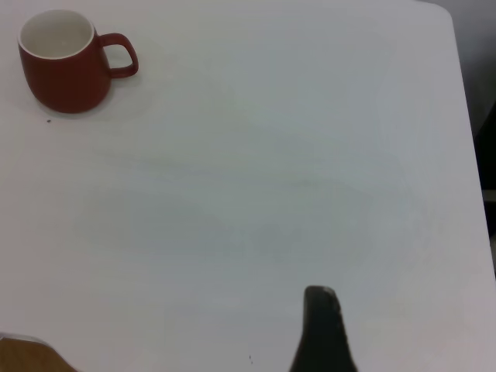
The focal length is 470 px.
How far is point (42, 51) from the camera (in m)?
0.531
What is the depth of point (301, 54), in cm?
64.7
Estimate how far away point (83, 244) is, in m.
0.488
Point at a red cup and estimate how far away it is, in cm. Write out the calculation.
Position in the image: (66, 66)
Edges: (31, 89), (97, 33)
Apparent span = √((97 − 31)² + (89 − 33)²) = 87 px
Physical span ≈ 10.1 cm
Depth = focal length × physical span / apparent span = 470 × 10.1 / 87 = 54.6 cm
